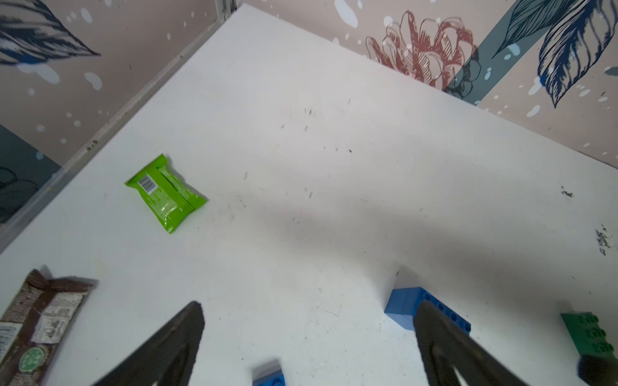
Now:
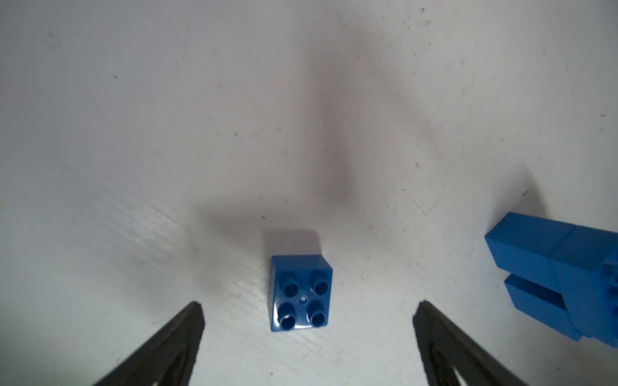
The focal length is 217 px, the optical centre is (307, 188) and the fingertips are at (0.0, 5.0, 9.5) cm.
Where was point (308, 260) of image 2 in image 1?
[273, 374]
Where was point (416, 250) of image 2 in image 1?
[342, 340]
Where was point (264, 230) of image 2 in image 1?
[244, 367]
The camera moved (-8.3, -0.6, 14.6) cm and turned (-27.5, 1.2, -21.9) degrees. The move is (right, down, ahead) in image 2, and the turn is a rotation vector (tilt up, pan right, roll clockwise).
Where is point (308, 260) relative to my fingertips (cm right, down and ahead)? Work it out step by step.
In image 1: (273, 374)
Lens distortion: small
Corrected for the turn = (273, 374) rotated by (27.5, -1.2, 21.9) degrees = (240, 221)
Disparity in x = 240 − 308 = -68 px
Pixels from centre = 240 − 307 = -67 px
Depth = (focal length × move right − pixels from centre × move ahead) / disparity = (217 × (-8.3) − (-67) × 14.6) / (-68) = (-1801.1 − (-978.2)) / (-68) = -822.9 / (-68) = 12.1 cm
Right of the camera ≈ 0.0 cm
Down from the camera ≈ 3.7 cm
Offset = (right, down, depth) − fingertips = (0.0, 3.7, 12.1) − (0.0, 5.0, 9.5) = (0.0, -1.3, 2.6) cm
Between the fingers? no
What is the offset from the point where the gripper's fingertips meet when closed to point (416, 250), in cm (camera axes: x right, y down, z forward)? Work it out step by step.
In image 1: (342, 340)
Lens distortion: small
Corrected for the turn = (342, 340) rotated by (27.5, -1.2, 21.9) degrees = (301, 219)
Disparity in x = 301 − 416 = -115 px
Pixels from centre = 301 − 307 = -6 px
Depth = (focal length × move right − pixels from centre × move ahead) / disparity = (217 × (-8.3) − (-6) × 14.6) / (-115) = (-1801.1 − (-87.6)) / (-115) = -1713.5 / (-115) = 14.9 cm
Right of the camera ≈ 7.5 cm
Down from the camera ≈ 4.0 cm
Offset = (right, down, depth) − fingertips = (7.5, 4.0, 14.9) − (0.0, 5.0, 9.5) = (7.5, -1.0, 5.4) cm
Between the fingers? no
